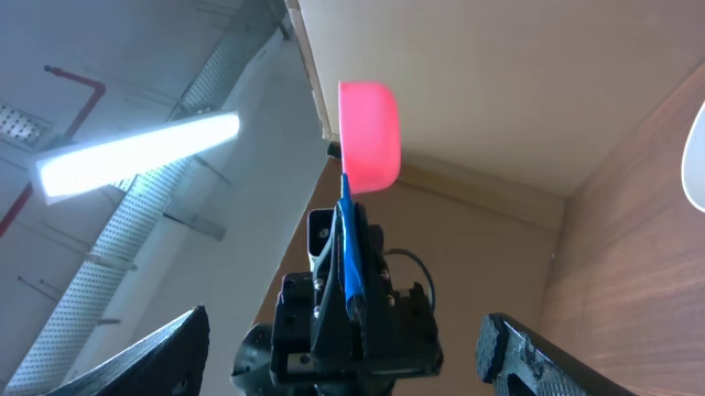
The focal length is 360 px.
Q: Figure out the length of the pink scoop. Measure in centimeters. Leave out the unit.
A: 6.6
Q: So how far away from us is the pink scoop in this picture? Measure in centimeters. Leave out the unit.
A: 20.4
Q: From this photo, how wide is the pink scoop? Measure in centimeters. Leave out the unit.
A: 3.5
